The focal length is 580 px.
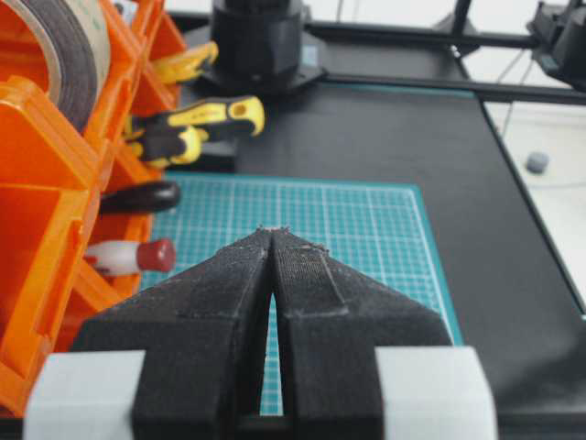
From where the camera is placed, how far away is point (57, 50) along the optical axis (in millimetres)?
240

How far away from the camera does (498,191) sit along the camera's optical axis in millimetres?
662

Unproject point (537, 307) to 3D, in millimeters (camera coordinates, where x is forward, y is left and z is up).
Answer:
(538, -236, -85)

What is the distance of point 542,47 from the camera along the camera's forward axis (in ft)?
3.011

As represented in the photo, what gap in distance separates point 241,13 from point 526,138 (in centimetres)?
182.1

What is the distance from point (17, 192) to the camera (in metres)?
0.223

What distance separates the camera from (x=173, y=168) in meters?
0.624

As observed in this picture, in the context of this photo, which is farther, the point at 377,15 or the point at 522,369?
the point at 377,15

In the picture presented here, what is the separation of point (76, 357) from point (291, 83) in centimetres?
69.7

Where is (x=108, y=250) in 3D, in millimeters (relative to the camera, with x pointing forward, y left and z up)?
(313, 93, -19)

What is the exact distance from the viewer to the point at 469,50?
3.064ft

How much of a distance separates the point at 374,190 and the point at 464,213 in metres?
0.099

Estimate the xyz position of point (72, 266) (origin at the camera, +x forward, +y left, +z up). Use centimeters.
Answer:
(21.2, 7.6, -1.8)

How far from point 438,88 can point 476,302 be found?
377mm

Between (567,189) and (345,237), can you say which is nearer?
(345,237)

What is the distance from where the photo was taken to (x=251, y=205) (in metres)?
0.591

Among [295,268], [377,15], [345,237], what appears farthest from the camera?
[377,15]

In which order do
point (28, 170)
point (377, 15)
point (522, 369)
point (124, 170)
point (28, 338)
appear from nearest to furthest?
1. point (28, 338)
2. point (28, 170)
3. point (124, 170)
4. point (522, 369)
5. point (377, 15)

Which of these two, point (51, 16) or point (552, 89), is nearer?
point (51, 16)

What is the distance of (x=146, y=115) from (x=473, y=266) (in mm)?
340

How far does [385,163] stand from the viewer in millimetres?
675

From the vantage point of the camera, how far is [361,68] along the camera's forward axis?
84.2 cm

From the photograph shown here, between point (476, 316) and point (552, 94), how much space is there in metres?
0.467
